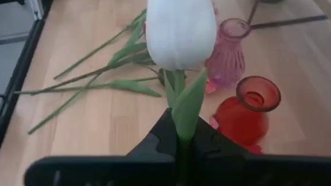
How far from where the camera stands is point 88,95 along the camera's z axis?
1.107ft

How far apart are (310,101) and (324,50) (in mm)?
117

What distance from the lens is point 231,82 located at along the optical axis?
0.31 m

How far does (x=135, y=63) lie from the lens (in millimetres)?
366

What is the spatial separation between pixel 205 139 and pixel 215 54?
230 mm

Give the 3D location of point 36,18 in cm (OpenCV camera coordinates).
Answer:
(-32.9, -18.9, 46.7)

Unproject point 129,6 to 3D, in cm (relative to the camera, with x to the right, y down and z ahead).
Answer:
(-8.8, -21.2, 46.0)

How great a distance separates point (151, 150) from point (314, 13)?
48.3cm

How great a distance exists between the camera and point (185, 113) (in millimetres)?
79

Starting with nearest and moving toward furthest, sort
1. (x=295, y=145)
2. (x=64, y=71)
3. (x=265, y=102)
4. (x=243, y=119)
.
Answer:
(x=265, y=102) → (x=243, y=119) → (x=295, y=145) → (x=64, y=71)

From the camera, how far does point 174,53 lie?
0.09 m

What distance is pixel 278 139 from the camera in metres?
0.27

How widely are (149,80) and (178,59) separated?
256mm

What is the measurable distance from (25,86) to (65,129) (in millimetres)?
144

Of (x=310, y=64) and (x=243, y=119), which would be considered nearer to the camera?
(x=243, y=119)

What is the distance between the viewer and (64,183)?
0.111 feet

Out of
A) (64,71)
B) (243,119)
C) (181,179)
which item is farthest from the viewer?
(64,71)

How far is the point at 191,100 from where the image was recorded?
7.8cm

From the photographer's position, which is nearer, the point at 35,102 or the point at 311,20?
the point at 35,102

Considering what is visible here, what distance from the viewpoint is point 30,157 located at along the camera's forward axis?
290 millimetres

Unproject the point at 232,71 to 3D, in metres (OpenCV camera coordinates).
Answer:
(0.097, -0.032, 0.283)

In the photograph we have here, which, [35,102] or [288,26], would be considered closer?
[35,102]

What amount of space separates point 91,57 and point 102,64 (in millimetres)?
35
